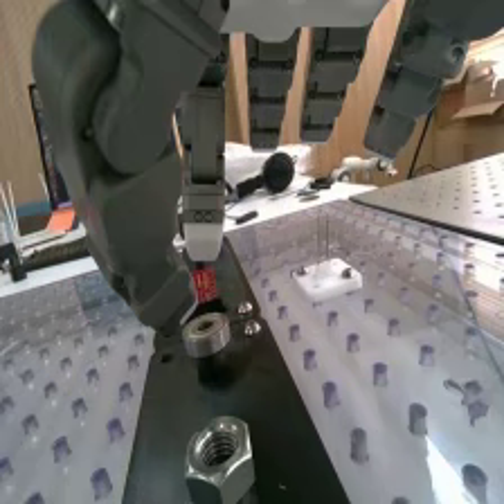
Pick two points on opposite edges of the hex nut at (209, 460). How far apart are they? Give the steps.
Real size ≈ 1.9 cm
Edge pixels: (185, 460), (253, 460)
Size in the image = 253 − 185 = 68 px
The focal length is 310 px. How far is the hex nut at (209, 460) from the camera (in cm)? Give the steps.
Depth = focal length × real size / size in the image = 310 × 1.9 / 68 = 8.7 cm
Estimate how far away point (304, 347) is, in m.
0.167
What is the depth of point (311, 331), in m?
0.178
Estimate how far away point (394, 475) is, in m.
0.099
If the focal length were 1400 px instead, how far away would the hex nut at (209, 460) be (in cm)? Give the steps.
Depth = focal length × real size / size in the image = 1400 × 1.9 / 68 = 39.1 cm
